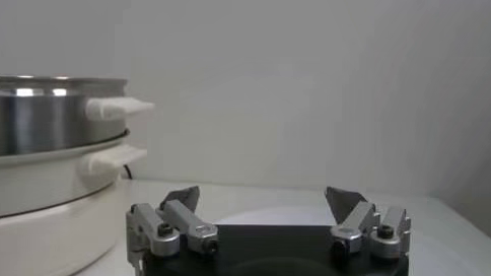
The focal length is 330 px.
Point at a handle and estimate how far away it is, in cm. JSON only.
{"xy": [106, 109], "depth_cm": 35.8}
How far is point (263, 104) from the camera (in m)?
0.706
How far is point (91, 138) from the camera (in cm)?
36.5
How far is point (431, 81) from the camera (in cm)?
66.5
